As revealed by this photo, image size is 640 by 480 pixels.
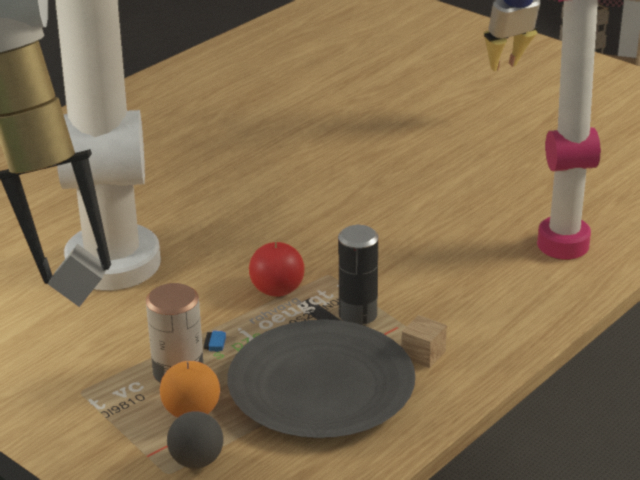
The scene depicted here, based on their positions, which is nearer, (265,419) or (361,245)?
(265,419)

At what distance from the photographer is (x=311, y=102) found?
8.041 feet

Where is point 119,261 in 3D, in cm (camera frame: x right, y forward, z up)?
(-28.2, 197.7, -3.0)

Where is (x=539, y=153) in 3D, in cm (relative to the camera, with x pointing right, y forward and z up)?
(35.7, 229.1, 14.1)

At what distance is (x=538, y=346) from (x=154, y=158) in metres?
0.758

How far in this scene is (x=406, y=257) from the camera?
204.0cm

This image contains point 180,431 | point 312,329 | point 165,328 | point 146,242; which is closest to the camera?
point 180,431

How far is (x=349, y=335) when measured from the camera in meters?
1.860

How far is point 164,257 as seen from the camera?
2047 millimetres

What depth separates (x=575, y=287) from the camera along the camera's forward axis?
6.468ft

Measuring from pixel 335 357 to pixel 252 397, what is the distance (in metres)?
0.138

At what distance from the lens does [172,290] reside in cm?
176.3

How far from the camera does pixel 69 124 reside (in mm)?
1885

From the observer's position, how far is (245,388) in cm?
177.0

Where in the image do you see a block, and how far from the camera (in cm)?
(77,275), 148.0 cm

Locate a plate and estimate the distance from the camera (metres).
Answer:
[321,378], 1.800 metres

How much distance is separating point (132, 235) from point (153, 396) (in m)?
0.291

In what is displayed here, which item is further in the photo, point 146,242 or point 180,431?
point 146,242

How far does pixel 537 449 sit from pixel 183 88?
1119mm
